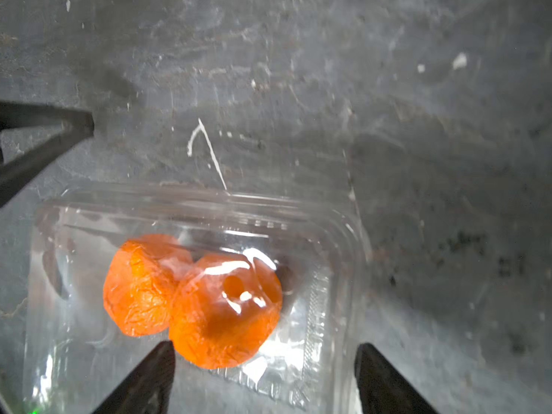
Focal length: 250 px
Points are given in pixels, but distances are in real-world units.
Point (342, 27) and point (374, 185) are 8.6 centimeters apart.
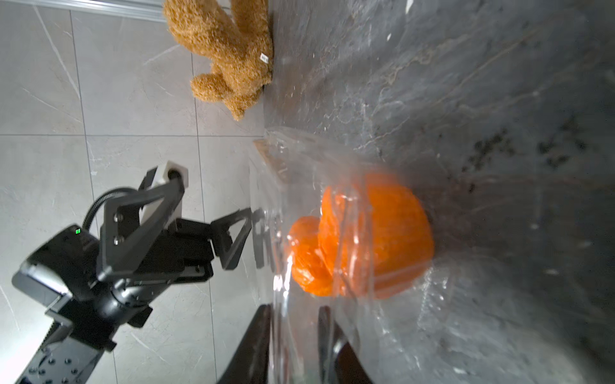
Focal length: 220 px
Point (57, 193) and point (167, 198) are 56.7 centimeters apart.
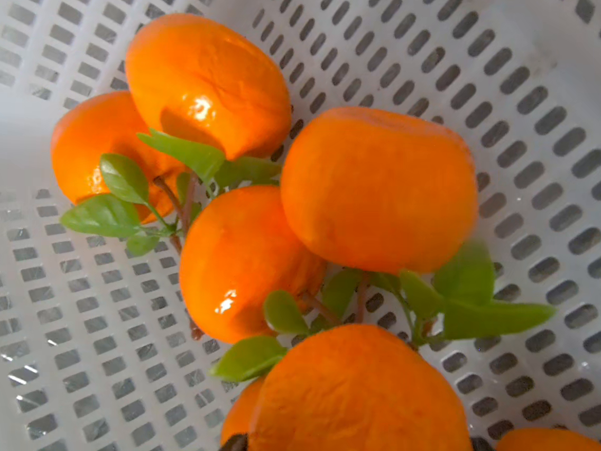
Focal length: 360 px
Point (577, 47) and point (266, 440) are 13.9 centimeters apart.
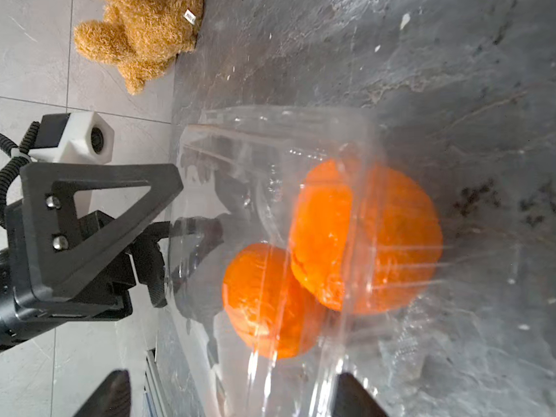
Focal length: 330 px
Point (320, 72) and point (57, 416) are 72.9 centimeters apart.
